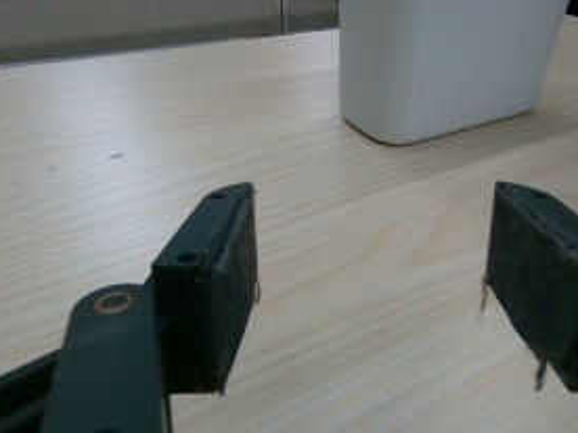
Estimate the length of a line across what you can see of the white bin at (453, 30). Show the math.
Actual span ≈ 14.1 cm
Edges: (340, 37), (556, 37)
Span in the image = 556 - 340 = 216 px
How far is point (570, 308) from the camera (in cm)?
7.3
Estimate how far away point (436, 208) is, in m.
0.228
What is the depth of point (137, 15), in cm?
135.8
